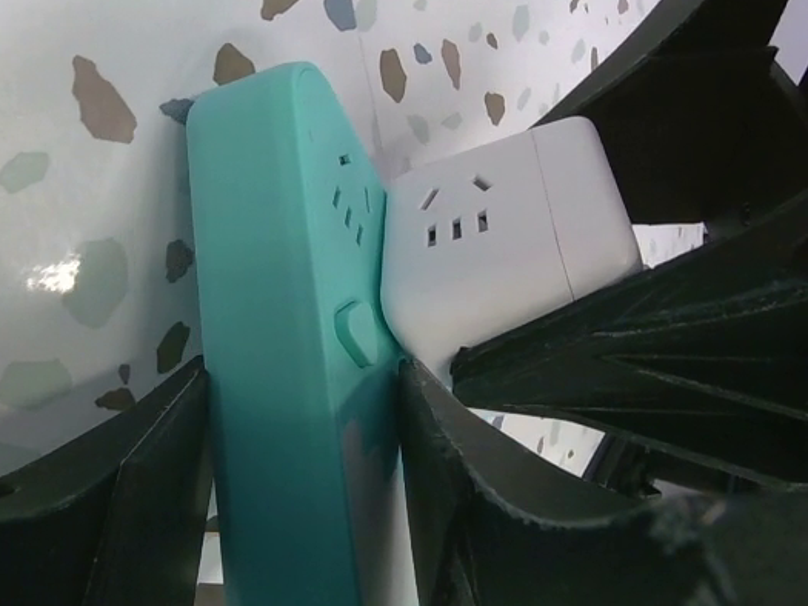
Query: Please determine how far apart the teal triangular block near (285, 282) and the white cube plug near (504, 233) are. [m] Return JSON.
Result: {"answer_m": 0.052}
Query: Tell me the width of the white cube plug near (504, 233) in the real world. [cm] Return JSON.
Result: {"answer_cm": 5.7}
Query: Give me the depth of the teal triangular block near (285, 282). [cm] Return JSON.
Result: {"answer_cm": 12.3}
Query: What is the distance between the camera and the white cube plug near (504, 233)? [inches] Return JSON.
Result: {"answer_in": 5.4}
